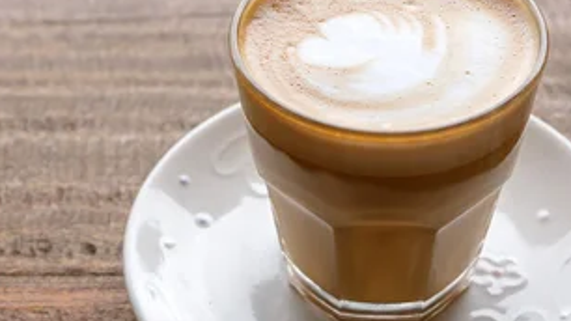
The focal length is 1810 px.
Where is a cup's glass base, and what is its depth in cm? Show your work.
Location: (372, 308)
Edge pixels: (290, 284), (446, 307)
Apparent size = sqrt((446 - 290)**2 + (307 - 284)**2) = 158 px
True size ~ 4.4 cm
Distance = focal length * true size / apparent size = 1810 * 4.4 / 158 = 50.4 cm
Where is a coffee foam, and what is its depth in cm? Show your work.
Location: (387, 45)
Edge pixels: (241, 41), (536, 45)
Apparent size = sqrt((536 - 241)**2 + (45 - 41)**2) = 295 px
True size ~ 8.2 cm
Distance = focal length * true size / apparent size = 1810 * 8.2 / 295 = 50.3 cm
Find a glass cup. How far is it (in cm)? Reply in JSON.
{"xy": [383, 181], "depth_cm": 46.8}
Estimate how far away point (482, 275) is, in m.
0.510
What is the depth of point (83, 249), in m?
0.525
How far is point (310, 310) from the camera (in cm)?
49.9
